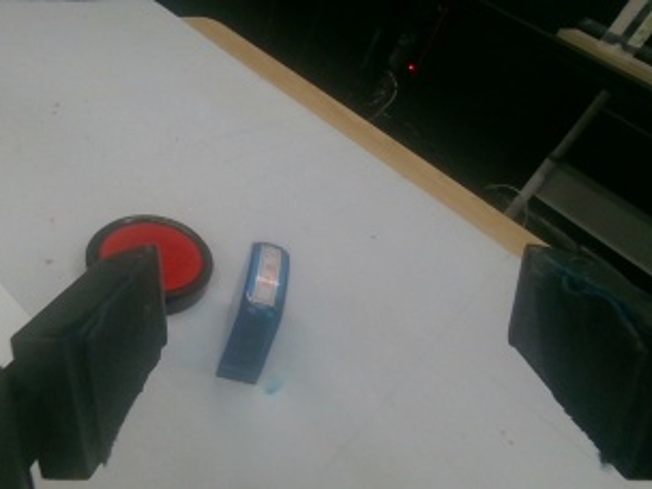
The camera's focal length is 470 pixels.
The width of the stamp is 0.019 metres.
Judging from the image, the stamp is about 0.069 metres long.
